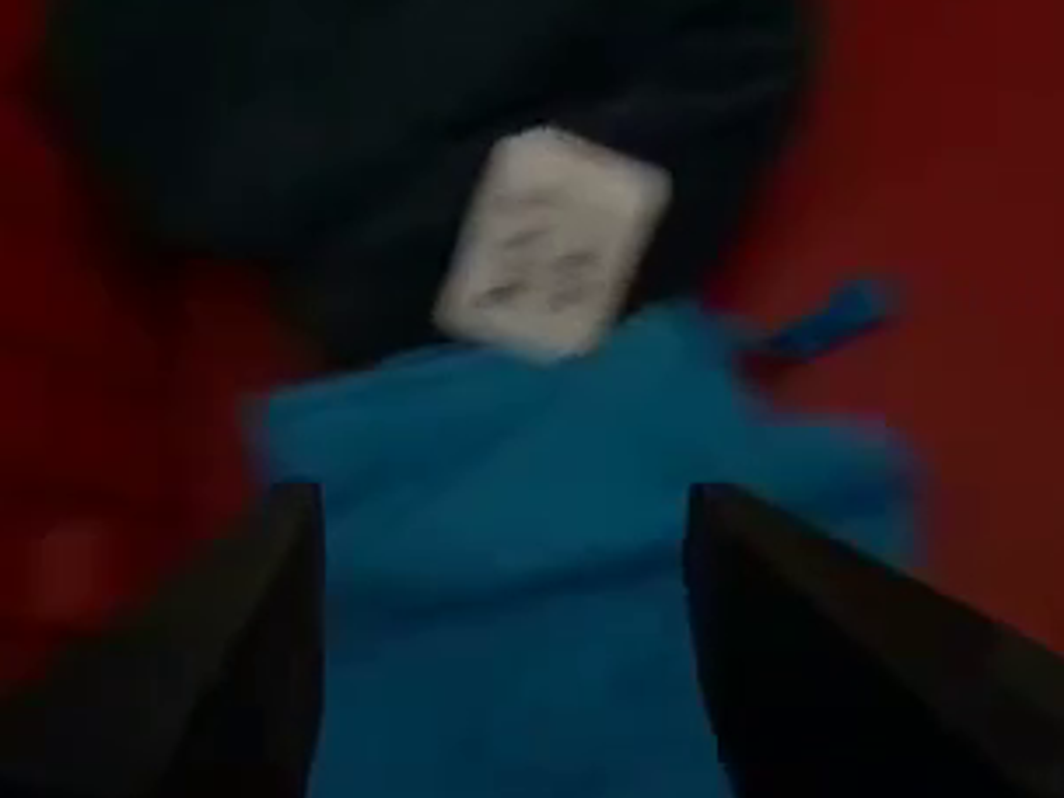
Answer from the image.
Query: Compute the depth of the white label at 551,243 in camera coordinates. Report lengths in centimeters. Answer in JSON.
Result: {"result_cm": 28.0}
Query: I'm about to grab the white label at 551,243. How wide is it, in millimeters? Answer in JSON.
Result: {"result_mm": 43}
